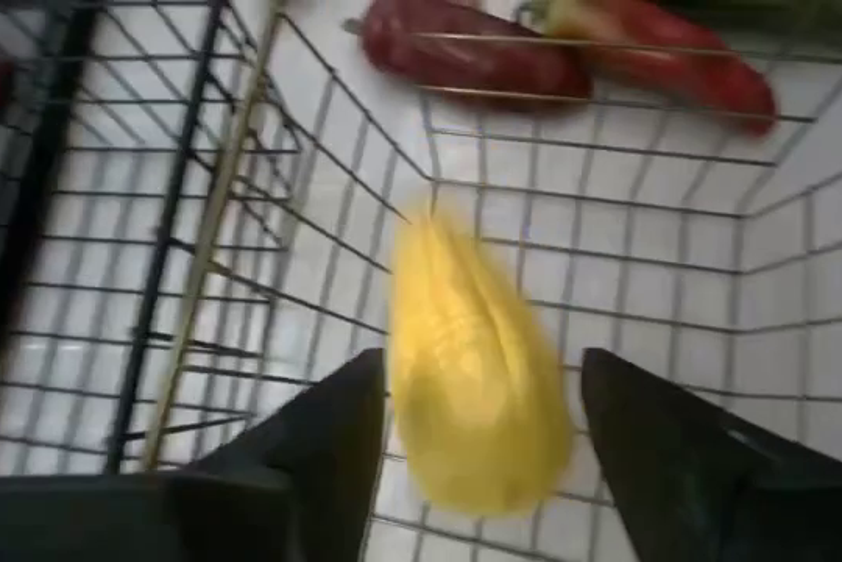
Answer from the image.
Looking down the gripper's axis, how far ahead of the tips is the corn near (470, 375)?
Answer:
roughly 0.032 metres
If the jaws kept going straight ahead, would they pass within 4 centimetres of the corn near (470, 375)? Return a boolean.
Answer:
true
